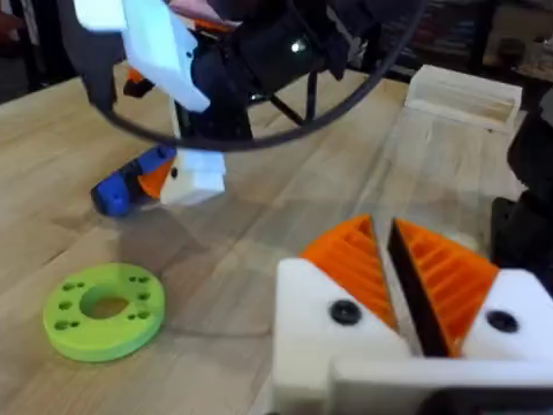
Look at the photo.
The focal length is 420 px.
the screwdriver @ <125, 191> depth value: 42 centimeters
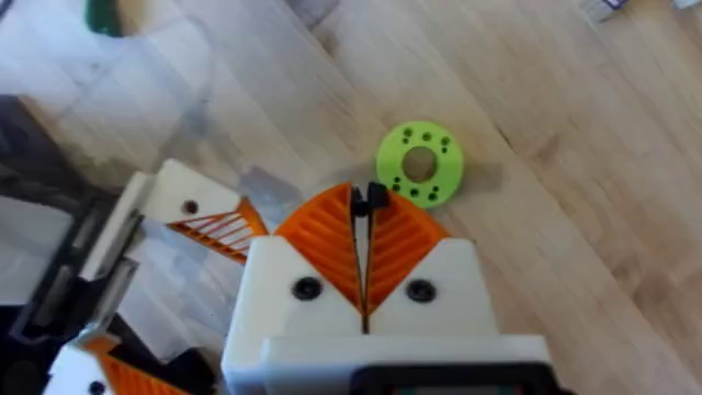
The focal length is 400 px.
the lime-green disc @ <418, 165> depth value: 41 centimeters
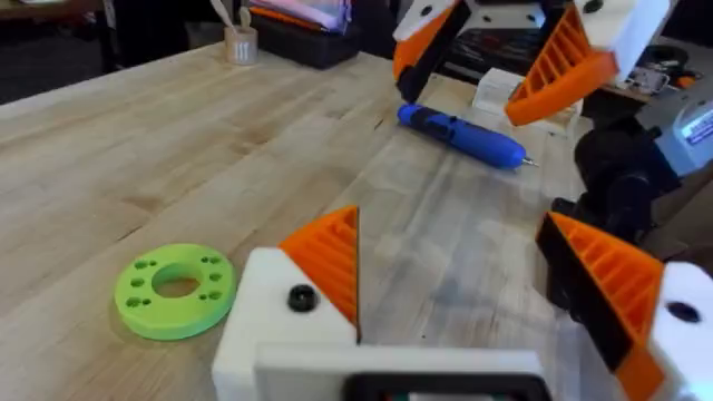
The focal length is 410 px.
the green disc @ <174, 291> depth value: 33 centimeters
